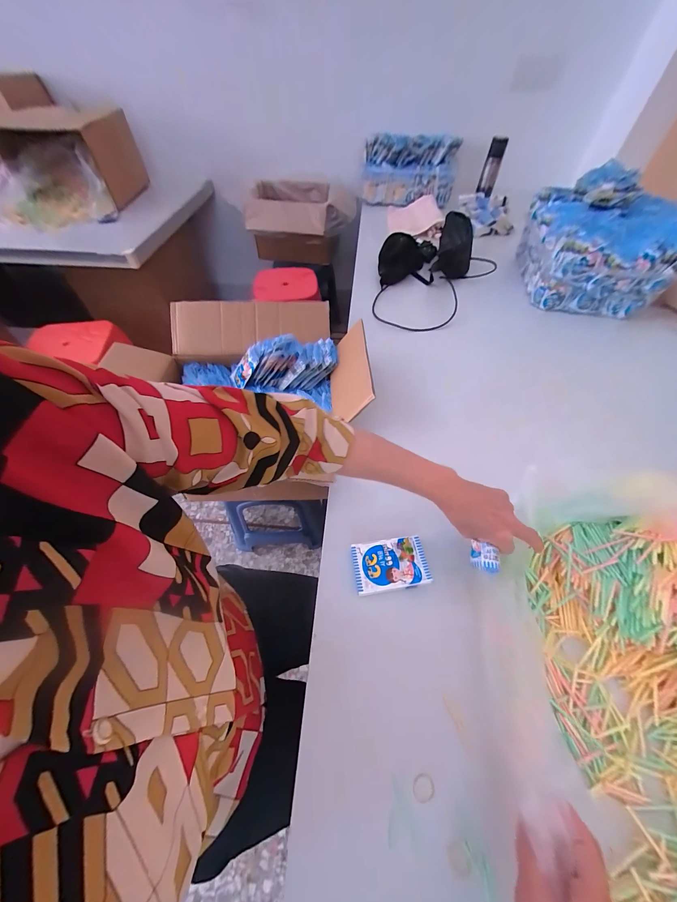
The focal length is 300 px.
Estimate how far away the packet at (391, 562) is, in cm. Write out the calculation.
Edge pixels: (354, 570), (425, 559)
Actual span ≈ 10.8 cm
Span in the image = √((425 − 354)² + (570 − 559)²) = 72 px
Depth = focal length × actual span / span in the image = 300 × 10.8 / 72 = 45.0 cm
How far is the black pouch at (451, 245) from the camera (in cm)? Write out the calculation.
Edge pixels: (465, 215), (446, 278)
Actual span ≈ 22.1 cm
Span in the image = √((465 − 446)² + (278 − 215)²) = 66 px
Depth = focal length × actual span / span in the image = 300 × 22.1 / 66 = 100.5 cm
